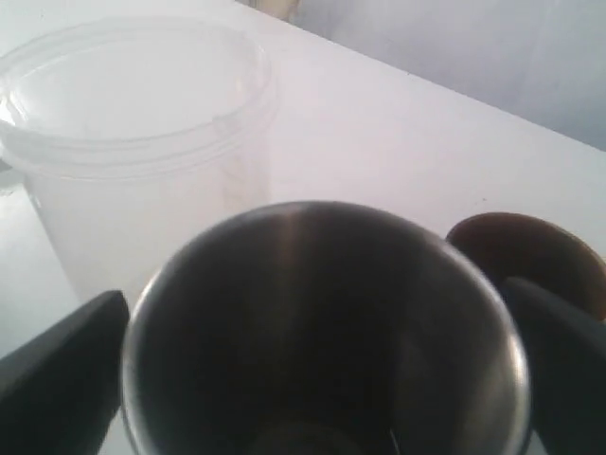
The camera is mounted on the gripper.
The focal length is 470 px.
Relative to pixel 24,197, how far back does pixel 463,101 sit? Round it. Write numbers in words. Sixteen centimetres.
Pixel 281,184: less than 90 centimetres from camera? Yep.
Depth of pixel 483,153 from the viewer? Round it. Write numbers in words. Forty-three centimetres.
